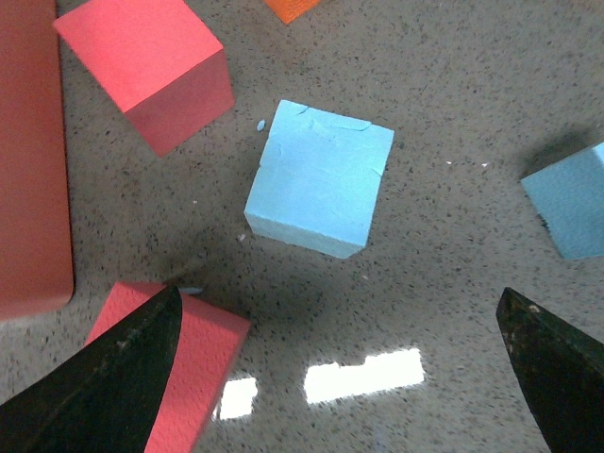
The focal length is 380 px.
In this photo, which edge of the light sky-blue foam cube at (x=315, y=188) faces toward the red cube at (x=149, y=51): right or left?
left

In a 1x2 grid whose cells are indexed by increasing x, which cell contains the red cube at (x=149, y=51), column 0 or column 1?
column 0

